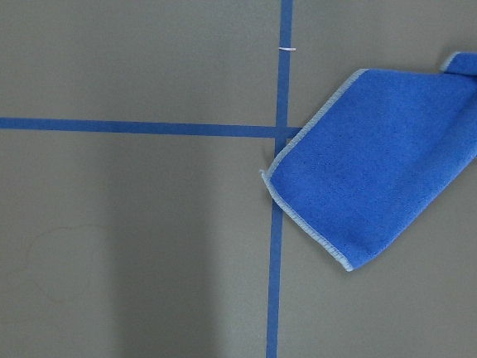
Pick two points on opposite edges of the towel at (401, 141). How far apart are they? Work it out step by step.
Physical span: about 12.2 cm
Edge pixels: (344, 84), (446, 186)
Apparent span = sqrt((446 - 344)^2 + (186 - 84)^2) = 144 px
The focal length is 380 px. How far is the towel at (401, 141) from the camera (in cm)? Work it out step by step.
Distance = focal length * physical span / apparent span = 380 * 12.2 / 144 = 32.2 cm
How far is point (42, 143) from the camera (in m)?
0.346
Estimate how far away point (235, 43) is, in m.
0.337
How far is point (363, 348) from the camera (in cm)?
35.6
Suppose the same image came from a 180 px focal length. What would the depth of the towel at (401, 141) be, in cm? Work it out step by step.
Distance = focal length * physical span / apparent span = 180 * 12.2 / 144 = 15.2 cm
